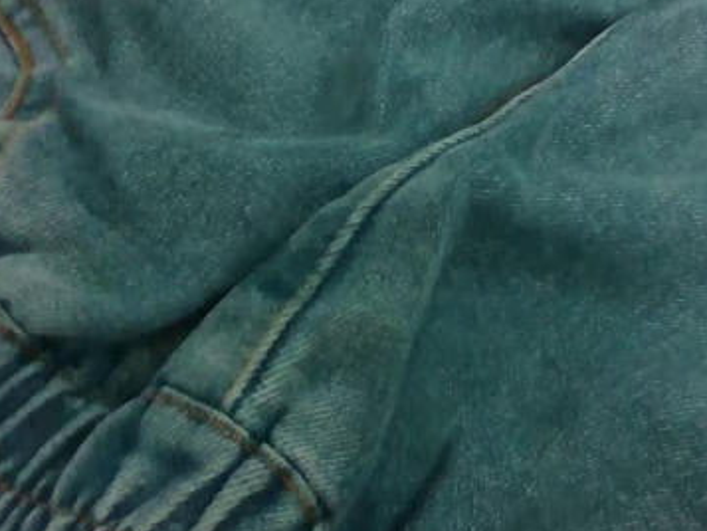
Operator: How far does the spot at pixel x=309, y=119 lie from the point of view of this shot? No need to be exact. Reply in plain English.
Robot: Roughly 258 millimetres.
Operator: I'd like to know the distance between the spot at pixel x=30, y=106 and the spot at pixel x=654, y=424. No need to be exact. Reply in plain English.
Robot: Somewhere around 137 millimetres.
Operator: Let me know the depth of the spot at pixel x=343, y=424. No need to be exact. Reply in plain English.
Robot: Somewhere near 212 millimetres.
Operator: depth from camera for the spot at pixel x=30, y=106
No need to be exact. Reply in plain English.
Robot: About 243 millimetres.
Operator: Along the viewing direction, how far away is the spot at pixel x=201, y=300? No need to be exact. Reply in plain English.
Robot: The spot at pixel x=201, y=300 sits about 222 millimetres away.
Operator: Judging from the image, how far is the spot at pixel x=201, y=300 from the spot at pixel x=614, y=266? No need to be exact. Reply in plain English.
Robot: Roughly 83 millimetres.
